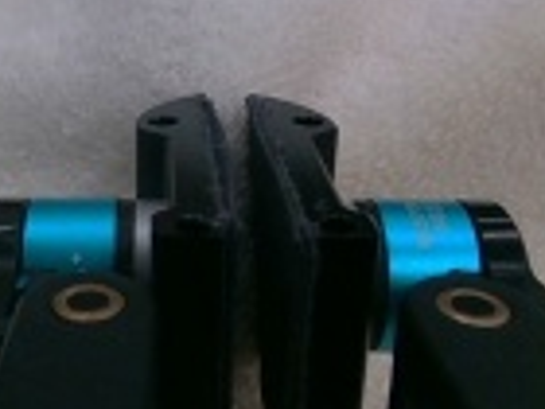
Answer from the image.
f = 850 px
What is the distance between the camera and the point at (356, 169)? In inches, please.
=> 6.7 in.
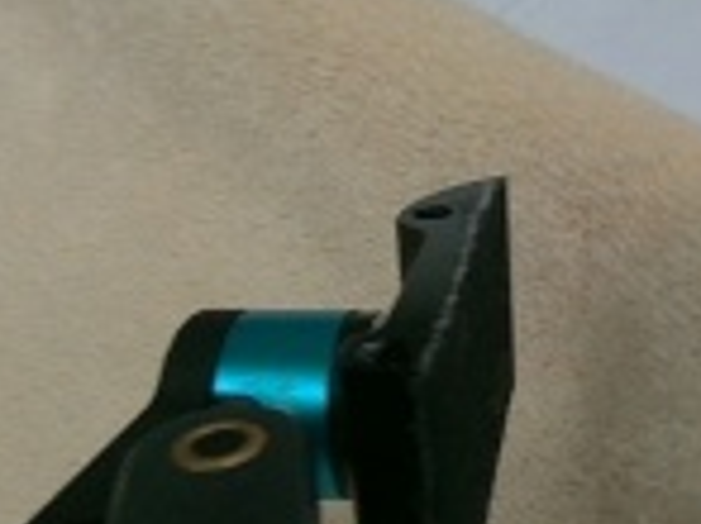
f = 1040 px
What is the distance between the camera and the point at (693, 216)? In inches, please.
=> 3.6 in.
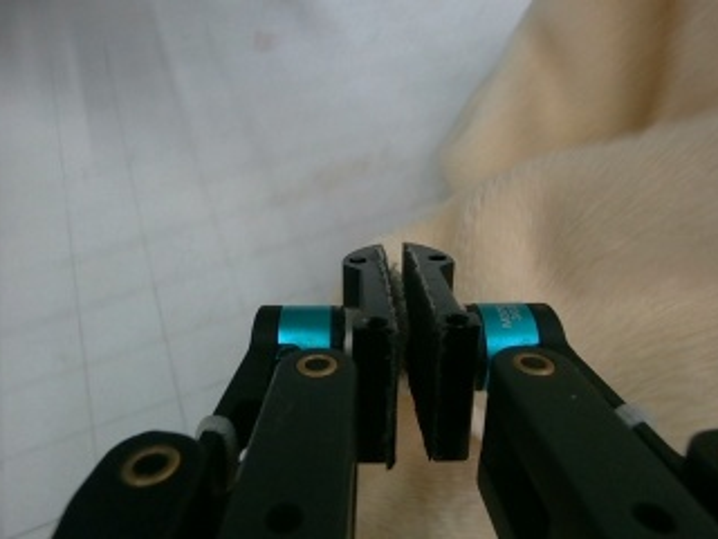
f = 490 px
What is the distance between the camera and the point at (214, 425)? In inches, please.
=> 2.6 in.
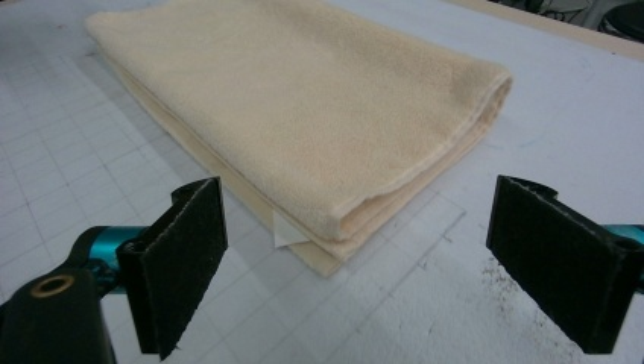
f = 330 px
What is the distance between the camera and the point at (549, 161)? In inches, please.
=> 8.5 in.
